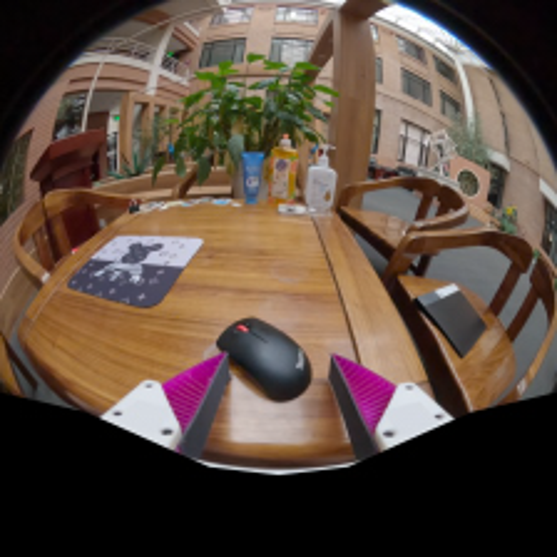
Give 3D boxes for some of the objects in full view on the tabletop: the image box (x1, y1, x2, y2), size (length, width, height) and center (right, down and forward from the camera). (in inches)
- black computer mouse: [216, 318, 311, 400], [3.6, 1.9, 1.1], [-0.5, 2.9, 7.6] in

